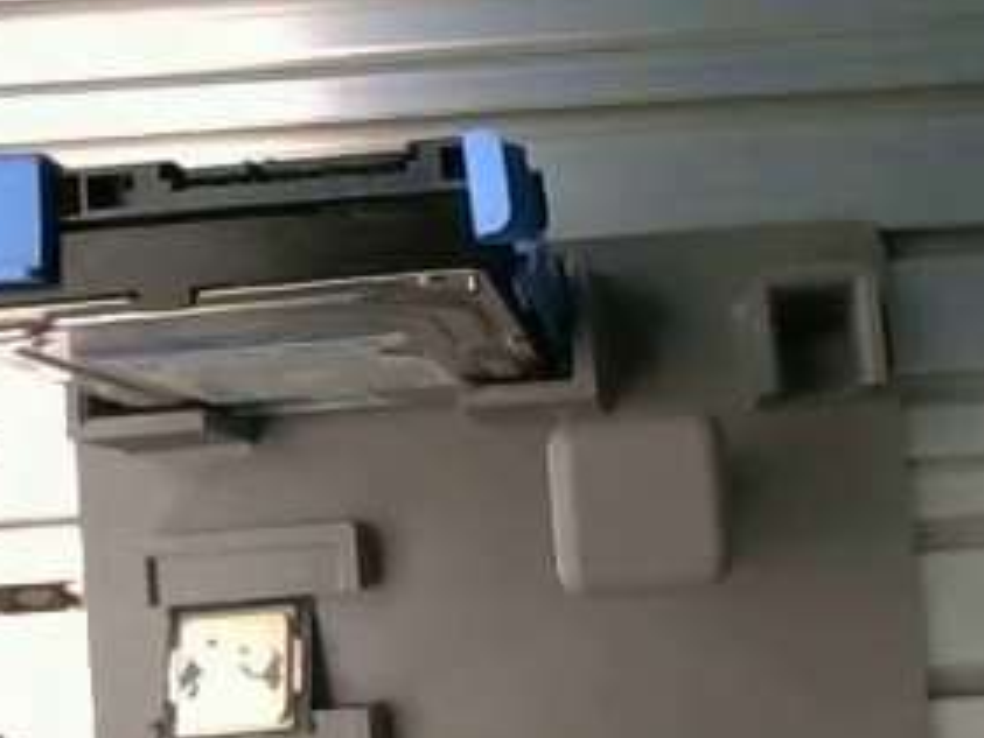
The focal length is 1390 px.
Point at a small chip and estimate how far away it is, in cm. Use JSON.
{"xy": [239, 655], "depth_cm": 35.3}
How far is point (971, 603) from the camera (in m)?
0.374
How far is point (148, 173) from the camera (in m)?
0.220
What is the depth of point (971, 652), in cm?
37.3
